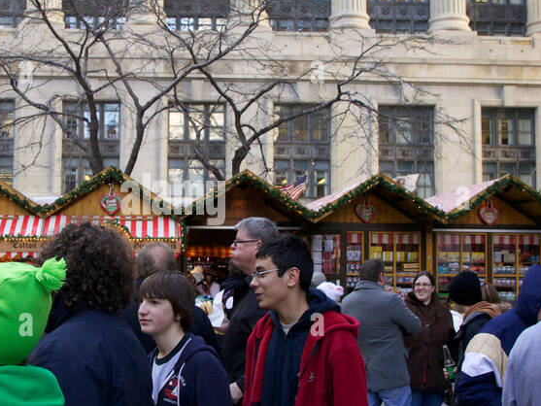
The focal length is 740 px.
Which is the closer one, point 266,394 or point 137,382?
point 137,382

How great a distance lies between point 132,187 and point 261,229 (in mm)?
12821

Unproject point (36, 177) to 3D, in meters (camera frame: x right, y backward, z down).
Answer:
(-11.19, -34.29, -1.24)

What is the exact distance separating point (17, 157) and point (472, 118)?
2198cm

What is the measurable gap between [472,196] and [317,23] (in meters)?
21.6

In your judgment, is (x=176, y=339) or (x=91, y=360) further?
(x=176, y=339)

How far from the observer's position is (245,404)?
3.98 metres

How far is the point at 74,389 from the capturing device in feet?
9.03

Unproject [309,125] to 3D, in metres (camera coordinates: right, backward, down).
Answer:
(1.78, -36.90, -3.73)

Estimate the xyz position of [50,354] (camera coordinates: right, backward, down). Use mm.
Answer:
(-869, -2802, 596)

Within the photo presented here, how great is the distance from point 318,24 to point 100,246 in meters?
36.9

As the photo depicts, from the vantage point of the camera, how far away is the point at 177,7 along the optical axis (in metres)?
37.4

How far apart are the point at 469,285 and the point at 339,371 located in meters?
3.45

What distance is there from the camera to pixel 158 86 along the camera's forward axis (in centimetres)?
3375

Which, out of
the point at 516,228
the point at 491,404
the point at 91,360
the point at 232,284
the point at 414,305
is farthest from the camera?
the point at 516,228

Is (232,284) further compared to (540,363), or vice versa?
(232,284)

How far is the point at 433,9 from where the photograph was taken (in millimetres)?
39119

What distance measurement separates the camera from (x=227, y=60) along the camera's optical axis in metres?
35.3

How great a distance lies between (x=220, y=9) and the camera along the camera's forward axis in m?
37.2

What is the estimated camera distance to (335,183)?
119 ft

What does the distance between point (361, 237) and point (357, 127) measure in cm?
1666

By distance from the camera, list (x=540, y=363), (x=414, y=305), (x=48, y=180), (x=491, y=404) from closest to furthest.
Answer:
(x=540, y=363), (x=491, y=404), (x=414, y=305), (x=48, y=180)

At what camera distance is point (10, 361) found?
177 cm
